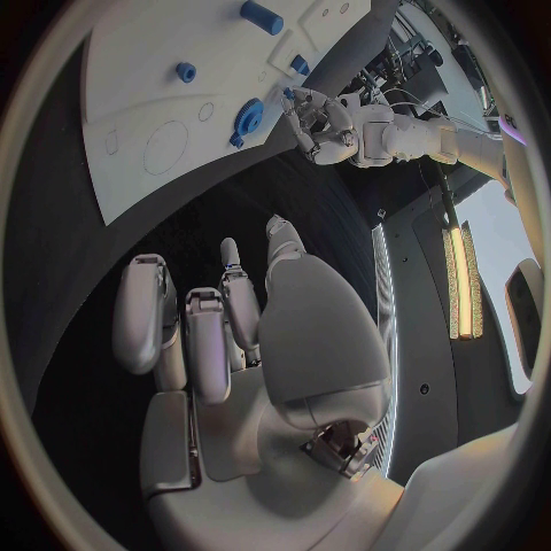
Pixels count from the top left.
am i right that the spot at pixel <145, 169> is further from camera than the spot at pixel <150, 218>
Write 1 for yes and 0 for no.
0
am i right that the spot at pixel <220, 110> is further from camera than the spot at pixel <163, 240>
Write 1 for yes and 0 for no.
0
am i right that the spot at pixel <164, 141> is further from camera than the spot at pixel <249, 154>
Write 1 for yes and 0 for no.
0
Give an estimate of the distance between the spot at pixel <145, 169> and the spot at pixel <150, 218>. (in m)
0.11
What's the camera's distance to the spot at pixel <270, 122> (m)?
0.30
how far the spot at pixel <164, 141> from the spot at pixel <163, 240>
(in m)
0.17
